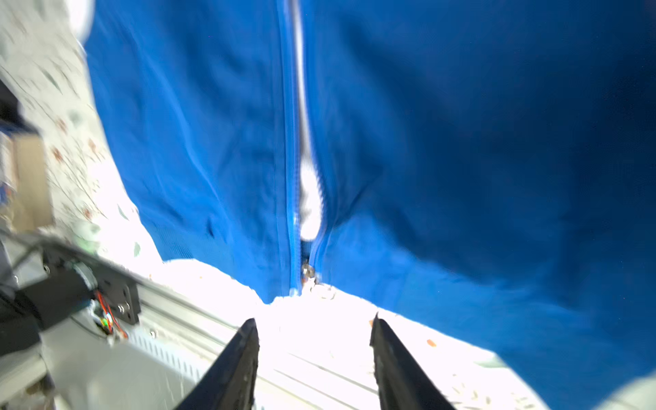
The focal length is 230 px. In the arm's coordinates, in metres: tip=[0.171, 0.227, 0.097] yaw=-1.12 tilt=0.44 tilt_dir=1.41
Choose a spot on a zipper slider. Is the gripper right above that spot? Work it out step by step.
Zipper slider: pixel (308, 273)
Spot straight below the gripper: (357, 261)
Error right in the image: about -0.041 m
Error up in the image: about -0.021 m
Image right, in the arm's axes = (cos(yaw), sin(yaw)) = (cos(-1.12), sin(-1.12)) = (0.436, -0.900)
Image up, in the arm's axes = (-sin(yaw), cos(yaw)) = (0.900, 0.436)
Move = error right * image right + error up * image up = -0.041 * (0.436, -0.900) + (-0.021) * (0.900, 0.436) = (-0.037, 0.028) m
New position = tip + move = (0.171, 0.227) + (-0.037, 0.028) = (0.134, 0.255) m
Distance to move = sqrt((-0.037)^2 + 0.028^2) = 0.046 m
Lined up (within 0.02 m)? 0.046 >= 0.02, so no
